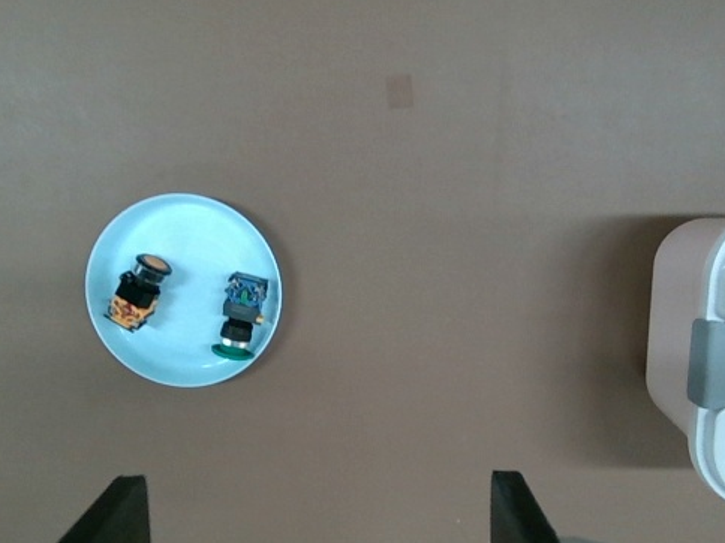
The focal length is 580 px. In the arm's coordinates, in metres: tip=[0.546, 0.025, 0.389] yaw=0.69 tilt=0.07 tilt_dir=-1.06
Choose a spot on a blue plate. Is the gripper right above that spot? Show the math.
Blue plate: pixel (199, 235)
Spot straight below the gripper: (354, 266)
Error right in the picture: about -0.146 m
Error up in the picture: about 0.034 m
Picture right, in the arm's axes = (cos(yaw), sin(yaw)) = (cos(0.69), sin(0.69)) = (0.771, 0.637)
Picture up, in the arm's axes = (-sin(yaw), cos(yaw)) = (-0.637, 0.771)
Move = error right * picture right + error up * picture up = -0.146 * (0.771, 0.637) + 0.034 * (-0.637, 0.771) = (-0.134, -0.067) m
Goal = tip + move = (0.546, 0.025) + (-0.134, -0.067) = (0.412, -0.042) m
Distance to move = sqrt((-0.134)^2 + (-0.067)^2) = 0.150 m
Lined up (within 0.02 m)? 0.150 >= 0.02, so no
